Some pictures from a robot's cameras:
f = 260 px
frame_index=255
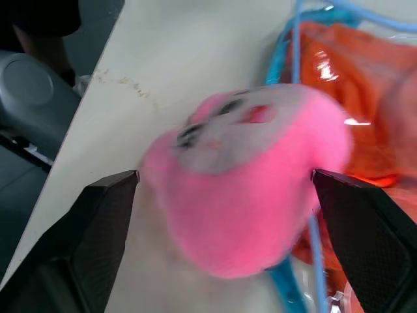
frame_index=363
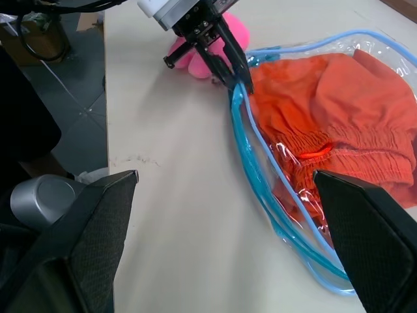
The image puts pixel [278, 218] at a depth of 20.9 cm.
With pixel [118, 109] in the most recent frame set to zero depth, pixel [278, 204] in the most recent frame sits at -11.2 cm.
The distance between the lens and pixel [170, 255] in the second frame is 20.9 cm.
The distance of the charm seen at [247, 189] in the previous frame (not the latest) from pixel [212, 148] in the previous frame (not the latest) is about 2.5 cm.
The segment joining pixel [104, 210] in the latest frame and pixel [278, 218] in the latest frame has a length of 16.8 cm.
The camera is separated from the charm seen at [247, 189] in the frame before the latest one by 8.9 cm.
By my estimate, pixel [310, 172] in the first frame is 10.0 cm from the camera.
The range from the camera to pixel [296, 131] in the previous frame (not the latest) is 9.5 cm.
